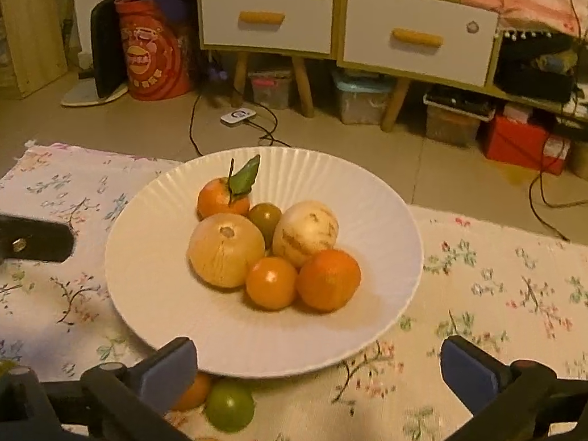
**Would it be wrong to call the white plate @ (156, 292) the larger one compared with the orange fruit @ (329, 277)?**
no

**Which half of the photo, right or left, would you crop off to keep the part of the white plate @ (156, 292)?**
right

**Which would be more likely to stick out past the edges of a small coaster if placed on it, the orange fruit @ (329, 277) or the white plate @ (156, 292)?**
the white plate

